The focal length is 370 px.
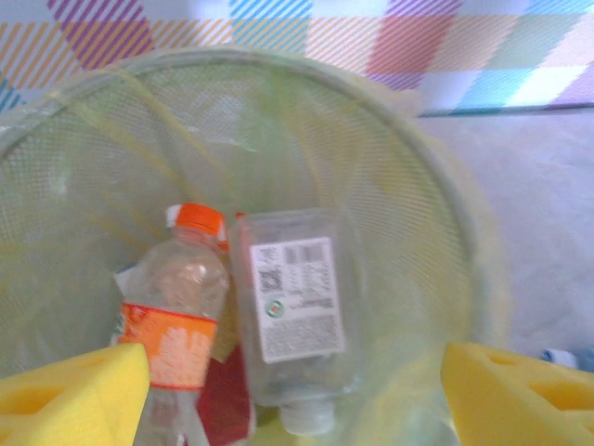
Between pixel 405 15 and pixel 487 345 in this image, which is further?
pixel 405 15

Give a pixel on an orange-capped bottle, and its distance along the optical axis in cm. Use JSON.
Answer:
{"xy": [181, 307], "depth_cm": 21.6}

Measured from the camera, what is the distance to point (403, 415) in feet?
0.541

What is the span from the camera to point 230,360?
260mm

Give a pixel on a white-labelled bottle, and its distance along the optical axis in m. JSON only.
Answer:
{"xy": [292, 307], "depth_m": 0.266}

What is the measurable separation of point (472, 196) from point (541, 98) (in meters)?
0.551

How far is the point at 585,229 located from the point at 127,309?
2.001 feet

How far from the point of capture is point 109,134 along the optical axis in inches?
8.91

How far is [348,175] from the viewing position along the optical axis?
0.268 metres

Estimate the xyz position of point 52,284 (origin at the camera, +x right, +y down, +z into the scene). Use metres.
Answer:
(-0.151, 0.038, 0.228)

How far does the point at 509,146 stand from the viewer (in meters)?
0.568

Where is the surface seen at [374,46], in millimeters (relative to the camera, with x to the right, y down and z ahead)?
(103, -221, 452)

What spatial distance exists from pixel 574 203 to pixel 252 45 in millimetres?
514

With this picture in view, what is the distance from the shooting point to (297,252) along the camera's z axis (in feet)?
0.890

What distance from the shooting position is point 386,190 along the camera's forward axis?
0.246 metres

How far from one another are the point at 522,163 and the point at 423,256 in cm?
44.9

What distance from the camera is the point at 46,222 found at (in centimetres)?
21.7

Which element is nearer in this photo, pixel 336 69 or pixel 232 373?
pixel 336 69

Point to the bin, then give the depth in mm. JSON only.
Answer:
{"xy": [445, 214], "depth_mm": 200}
